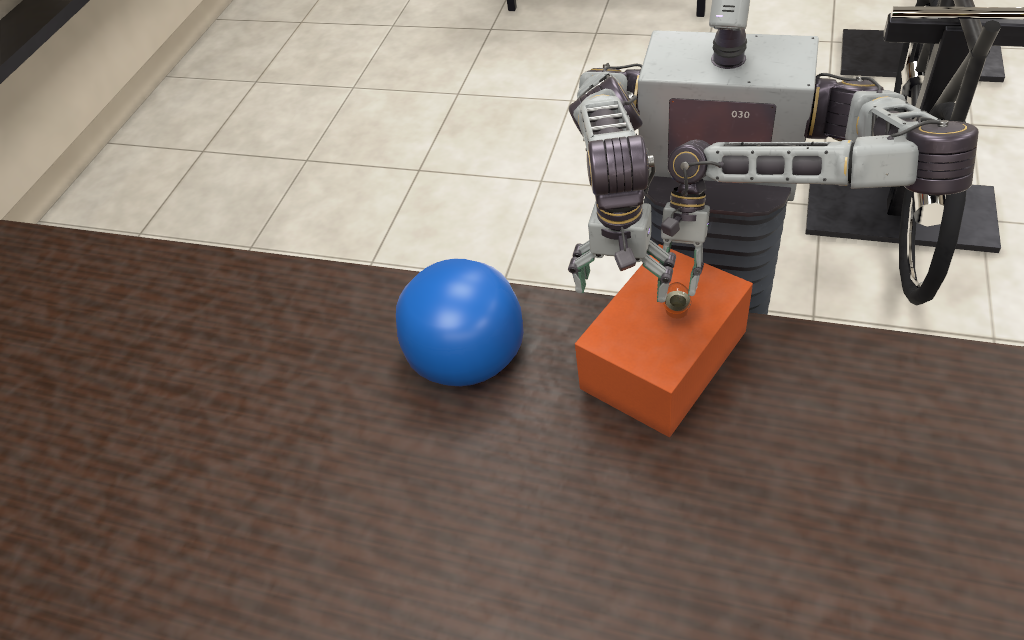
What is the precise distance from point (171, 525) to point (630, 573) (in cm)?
92.6

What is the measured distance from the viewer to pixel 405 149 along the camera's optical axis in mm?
3947

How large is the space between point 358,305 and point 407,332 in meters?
0.316

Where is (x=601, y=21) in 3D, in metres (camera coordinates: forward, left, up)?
(4.439, -0.491, 1.638)

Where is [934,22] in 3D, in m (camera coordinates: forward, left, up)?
(2.618, -1.368, 0.963)

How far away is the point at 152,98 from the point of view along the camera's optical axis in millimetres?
4534

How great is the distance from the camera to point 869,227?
10.500 ft

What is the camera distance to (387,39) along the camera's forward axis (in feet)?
15.115

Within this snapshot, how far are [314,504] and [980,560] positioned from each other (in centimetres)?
123.1

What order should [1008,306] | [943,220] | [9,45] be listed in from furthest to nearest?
[9,45], [1008,306], [943,220]

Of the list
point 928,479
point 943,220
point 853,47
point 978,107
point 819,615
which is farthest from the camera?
point 853,47

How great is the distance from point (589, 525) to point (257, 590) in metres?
0.641

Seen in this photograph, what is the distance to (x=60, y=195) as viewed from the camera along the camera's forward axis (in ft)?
13.349

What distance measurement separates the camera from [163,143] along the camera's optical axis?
4.244 meters

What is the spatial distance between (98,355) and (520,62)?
2932 mm

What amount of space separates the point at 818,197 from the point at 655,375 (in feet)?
7.062

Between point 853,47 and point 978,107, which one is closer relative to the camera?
point 978,107

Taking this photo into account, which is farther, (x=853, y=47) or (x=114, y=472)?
(x=853, y=47)

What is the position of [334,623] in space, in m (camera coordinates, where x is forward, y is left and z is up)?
(1.473, 0.323, -0.553)

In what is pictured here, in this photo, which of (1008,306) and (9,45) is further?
(9,45)

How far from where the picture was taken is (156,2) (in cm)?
430.5

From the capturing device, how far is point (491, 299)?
5.510 feet

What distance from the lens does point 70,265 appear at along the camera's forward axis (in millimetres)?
2195
